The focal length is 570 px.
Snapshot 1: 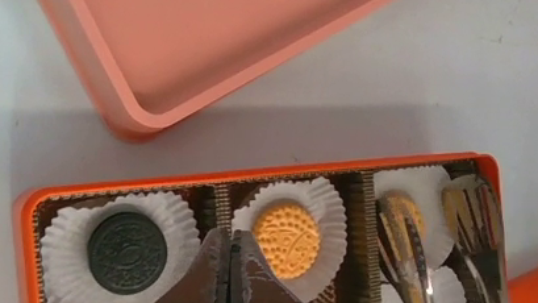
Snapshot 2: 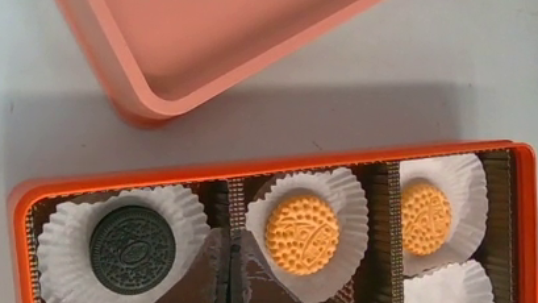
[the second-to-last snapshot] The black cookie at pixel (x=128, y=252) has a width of 45 millimetres.
